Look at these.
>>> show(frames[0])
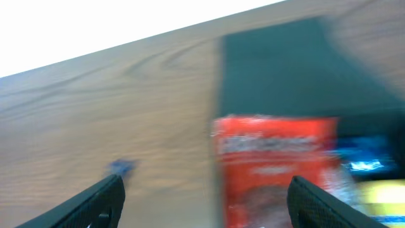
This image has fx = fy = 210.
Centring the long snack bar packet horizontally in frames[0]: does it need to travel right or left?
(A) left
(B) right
A
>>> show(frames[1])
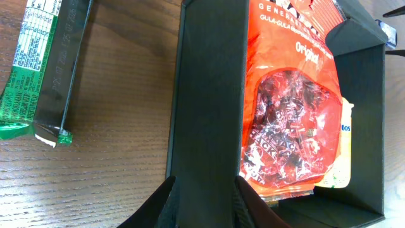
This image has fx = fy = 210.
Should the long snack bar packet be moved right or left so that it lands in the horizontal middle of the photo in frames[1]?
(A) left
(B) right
B
